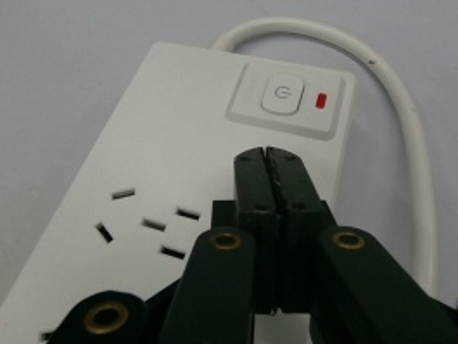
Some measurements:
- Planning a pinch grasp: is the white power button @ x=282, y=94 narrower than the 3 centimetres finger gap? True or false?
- True
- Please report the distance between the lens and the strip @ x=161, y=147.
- Somewhere near 13.0 centimetres.
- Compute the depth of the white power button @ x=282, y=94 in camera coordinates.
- The camera is 13.5 centimetres from the white power button @ x=282, y=94.
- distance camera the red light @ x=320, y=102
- The depth is 13.1 centimetres.
